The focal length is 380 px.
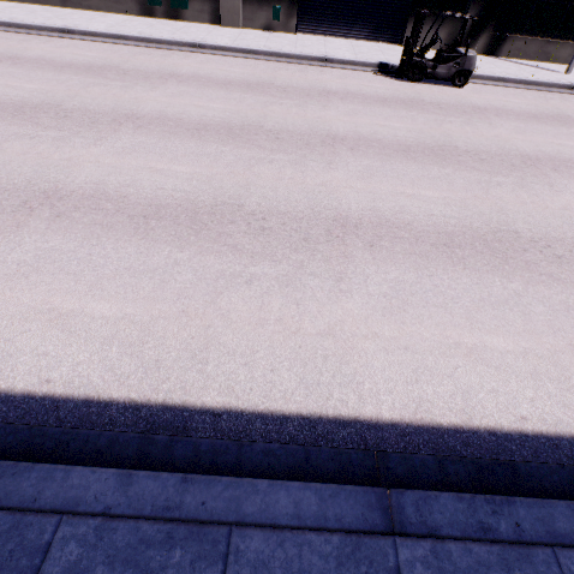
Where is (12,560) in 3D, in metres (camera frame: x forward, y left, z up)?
(2.84, 1.88, -1.86)

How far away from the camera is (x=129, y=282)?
16.9 ft

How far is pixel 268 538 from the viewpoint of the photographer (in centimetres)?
304

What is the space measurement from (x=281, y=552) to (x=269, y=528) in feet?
0.57

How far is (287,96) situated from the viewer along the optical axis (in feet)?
37.0

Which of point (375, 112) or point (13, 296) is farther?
point (375, 112)

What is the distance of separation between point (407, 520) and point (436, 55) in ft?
49.9

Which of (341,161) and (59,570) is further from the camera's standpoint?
(341,161)

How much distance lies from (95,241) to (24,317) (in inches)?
59.5

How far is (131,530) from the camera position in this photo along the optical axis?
3011mm

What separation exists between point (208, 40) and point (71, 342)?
48.3ft

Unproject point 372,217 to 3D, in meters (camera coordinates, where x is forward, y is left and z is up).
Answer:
(6.80, -1.55, 1.27)

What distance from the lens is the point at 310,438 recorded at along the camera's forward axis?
387 cm

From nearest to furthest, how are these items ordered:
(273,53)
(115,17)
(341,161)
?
1. (341,161)
2. (273,53)
3. (115,17)

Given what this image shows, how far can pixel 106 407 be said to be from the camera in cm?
393

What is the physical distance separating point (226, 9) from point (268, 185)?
14.1 metres

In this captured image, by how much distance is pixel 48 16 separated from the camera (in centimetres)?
1535

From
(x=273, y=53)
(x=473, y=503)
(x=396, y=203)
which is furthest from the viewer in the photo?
(x=273, y=53)

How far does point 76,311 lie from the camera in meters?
4.75

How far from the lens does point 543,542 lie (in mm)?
3138

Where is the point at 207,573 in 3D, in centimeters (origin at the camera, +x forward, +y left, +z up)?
(287, 55, -198)

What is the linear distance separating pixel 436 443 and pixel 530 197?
6375mm

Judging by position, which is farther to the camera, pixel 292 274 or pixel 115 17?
pixel 115 17
